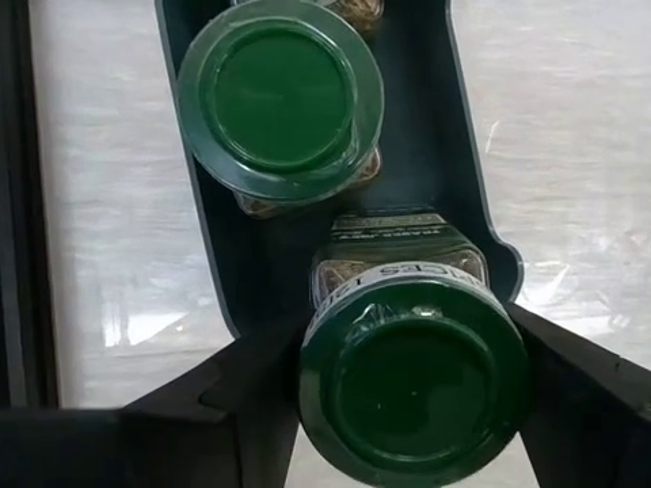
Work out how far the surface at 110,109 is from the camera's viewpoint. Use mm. 210
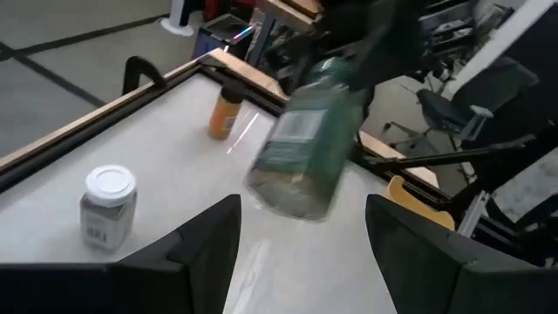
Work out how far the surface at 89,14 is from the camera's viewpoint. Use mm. 2309
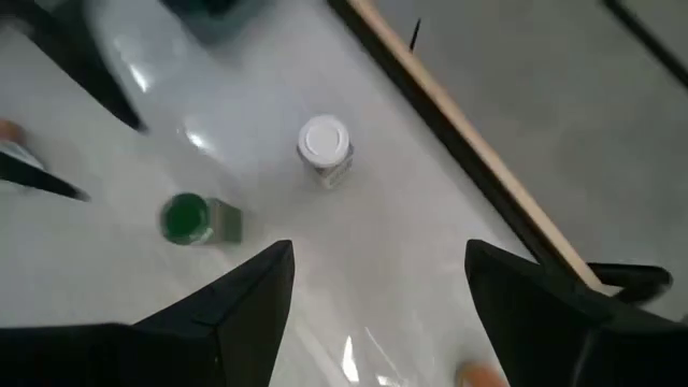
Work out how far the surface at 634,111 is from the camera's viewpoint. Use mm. 1385
